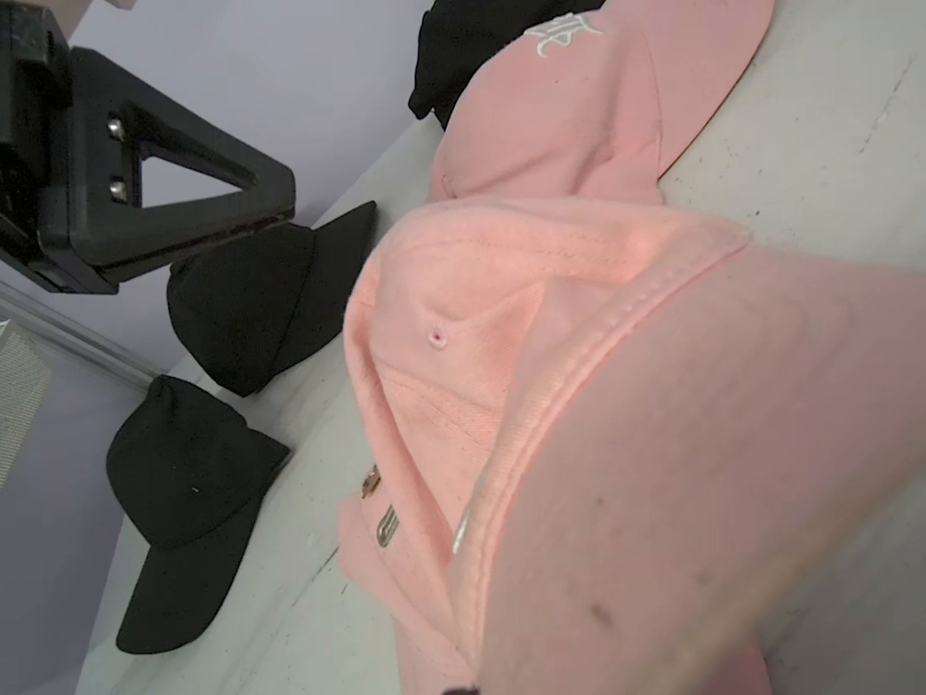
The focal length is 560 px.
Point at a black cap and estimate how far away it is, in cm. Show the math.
Pixel: (191, 470)
Opposite edges: (116, 641), (220, 401)
Size in pixels = sqrt((220 - 116)^2 + (641 - 401)^2) = 262 px
Real size: about 20.7 cm
Distance = focal length * real size / size in pixels = 560 * 20.7 / 262 = 44.2 cm
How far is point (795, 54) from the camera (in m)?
0.315
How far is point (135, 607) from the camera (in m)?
0.464
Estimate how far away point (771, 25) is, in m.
0.339
